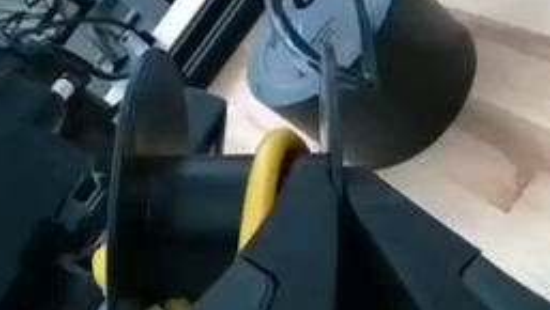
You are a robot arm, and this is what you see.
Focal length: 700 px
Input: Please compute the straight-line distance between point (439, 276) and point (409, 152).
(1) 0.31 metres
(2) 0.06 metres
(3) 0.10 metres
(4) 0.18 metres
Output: (1) 0.31 metres
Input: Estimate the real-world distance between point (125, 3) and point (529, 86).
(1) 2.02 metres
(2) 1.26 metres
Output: (1) 2.02 metres
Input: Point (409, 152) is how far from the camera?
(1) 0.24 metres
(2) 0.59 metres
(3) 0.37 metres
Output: (3) 0.37 metres
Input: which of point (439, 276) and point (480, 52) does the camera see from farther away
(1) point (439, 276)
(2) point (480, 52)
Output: (2) point (480, 52)
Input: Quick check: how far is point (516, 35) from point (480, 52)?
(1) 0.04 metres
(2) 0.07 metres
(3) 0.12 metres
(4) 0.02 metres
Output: (4) 0.02 metres
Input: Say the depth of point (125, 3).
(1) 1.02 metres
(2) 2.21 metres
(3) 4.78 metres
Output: (2) 2.21 metres
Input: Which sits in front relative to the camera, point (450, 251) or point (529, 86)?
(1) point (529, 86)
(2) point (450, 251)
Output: (2) point (450, 251)
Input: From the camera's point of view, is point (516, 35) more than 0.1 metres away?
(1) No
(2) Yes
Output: (2) Yes
